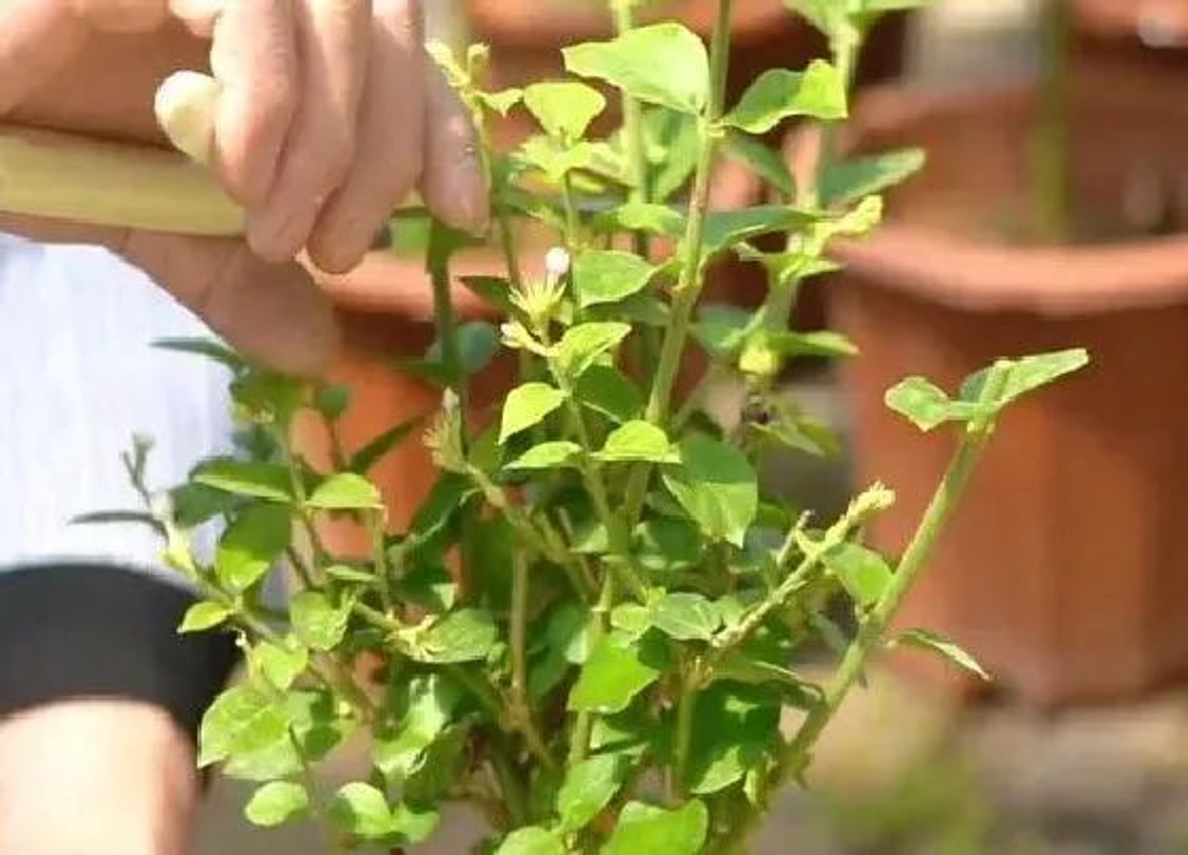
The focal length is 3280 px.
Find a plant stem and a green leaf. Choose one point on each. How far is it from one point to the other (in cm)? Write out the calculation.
Plant stem: pixel (877, 612), depth ≈ 77.1 cm
Green leaf: pixel (650, 66), depth ≈ 75.7 cm
Difference across the image ≈ 13.8 cm
Depth difference = 77.1 - 75.7 = 1.4 cm
Total distance = √(difference across the image² + depth difference²) = √(13.8² + 1.4²) = 13.9 cm
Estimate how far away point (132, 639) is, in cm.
92.8
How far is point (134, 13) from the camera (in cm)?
75.7
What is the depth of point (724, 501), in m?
0.759
